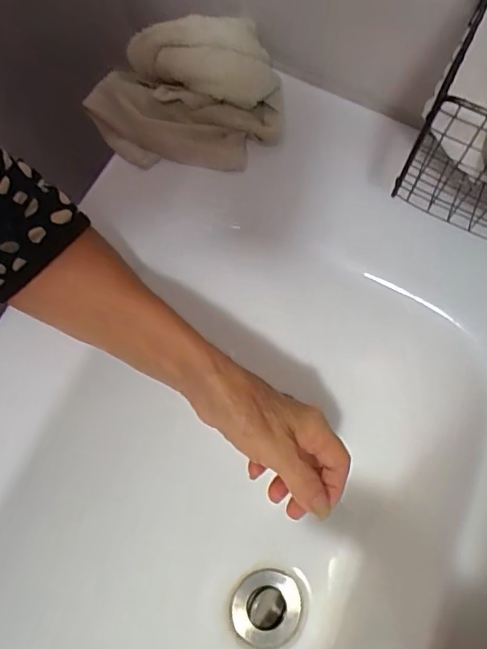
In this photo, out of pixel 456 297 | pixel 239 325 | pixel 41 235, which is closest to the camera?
pixel 41 235

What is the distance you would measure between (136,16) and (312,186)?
0.810ft

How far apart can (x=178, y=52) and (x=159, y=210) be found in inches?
4.66

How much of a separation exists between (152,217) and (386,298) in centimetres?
19.4

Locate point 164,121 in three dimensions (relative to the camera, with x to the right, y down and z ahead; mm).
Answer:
(-61, -159, 430)

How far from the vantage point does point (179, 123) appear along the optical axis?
0.430 m

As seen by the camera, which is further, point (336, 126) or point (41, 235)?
point (336, 126)

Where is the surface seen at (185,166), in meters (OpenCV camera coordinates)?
(-0.045, -0.127, 0.439)

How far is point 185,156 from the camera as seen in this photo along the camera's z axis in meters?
0.438

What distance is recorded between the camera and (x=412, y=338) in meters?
0.424

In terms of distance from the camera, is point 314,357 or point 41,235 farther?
point 314,357

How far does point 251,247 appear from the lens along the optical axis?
438mm

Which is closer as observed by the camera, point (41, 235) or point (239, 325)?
point (41, 235)

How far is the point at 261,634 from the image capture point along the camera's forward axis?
1.552 ft

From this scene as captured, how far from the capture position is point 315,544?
48.8 centimetres

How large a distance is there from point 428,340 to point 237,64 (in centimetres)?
25.8

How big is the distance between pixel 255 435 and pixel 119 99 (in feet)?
0.912

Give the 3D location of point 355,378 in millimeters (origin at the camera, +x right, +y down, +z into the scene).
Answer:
(94, 45, 456)

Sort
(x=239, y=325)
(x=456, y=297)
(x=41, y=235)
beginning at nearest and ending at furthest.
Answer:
(x=41, y=235) → (x=456, y=297) → (x=239, y=325)

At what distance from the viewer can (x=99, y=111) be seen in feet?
1.447

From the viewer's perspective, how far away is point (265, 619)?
0.478m

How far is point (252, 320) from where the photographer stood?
459 mm

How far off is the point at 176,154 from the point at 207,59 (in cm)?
7.4
